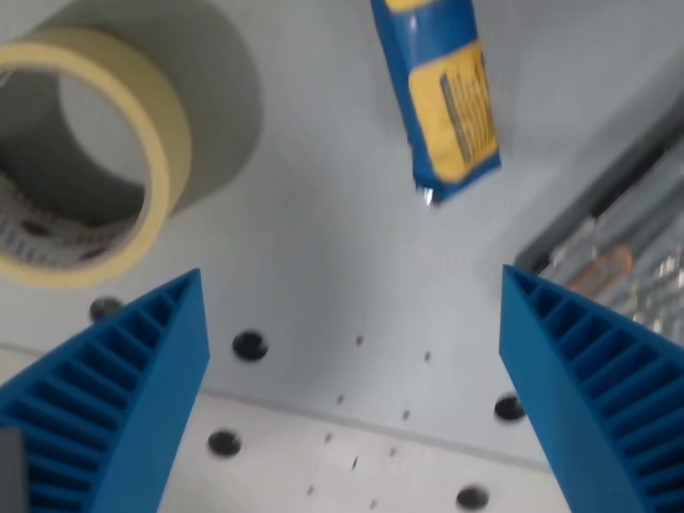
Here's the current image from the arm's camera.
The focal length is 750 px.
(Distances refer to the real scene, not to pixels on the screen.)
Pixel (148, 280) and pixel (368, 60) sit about 147 mm from each other.
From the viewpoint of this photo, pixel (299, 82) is 328 mm away.
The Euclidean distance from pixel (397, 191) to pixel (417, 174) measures 28 mm.
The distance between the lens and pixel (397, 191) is 346 mm.
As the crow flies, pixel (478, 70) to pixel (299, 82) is 77 mm.
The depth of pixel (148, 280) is 365 mm.
